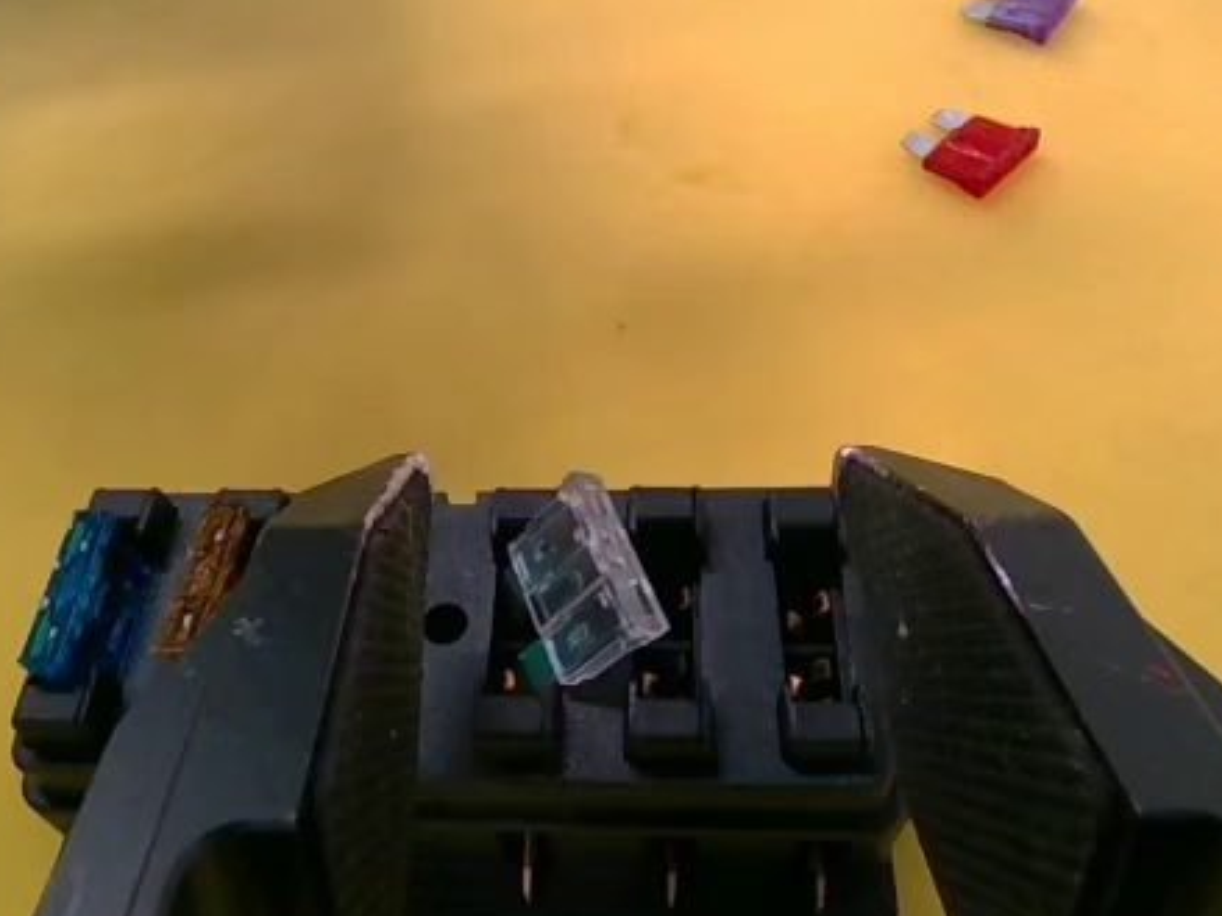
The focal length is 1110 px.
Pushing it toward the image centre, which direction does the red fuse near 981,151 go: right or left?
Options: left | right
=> left
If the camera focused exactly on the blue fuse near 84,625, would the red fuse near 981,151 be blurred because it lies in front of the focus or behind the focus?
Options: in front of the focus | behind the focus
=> behind the focus
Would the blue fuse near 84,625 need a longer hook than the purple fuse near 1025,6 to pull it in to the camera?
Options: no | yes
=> no
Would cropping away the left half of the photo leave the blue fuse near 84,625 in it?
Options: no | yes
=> no
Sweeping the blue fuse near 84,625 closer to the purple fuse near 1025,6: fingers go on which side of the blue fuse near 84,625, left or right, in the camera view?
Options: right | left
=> left
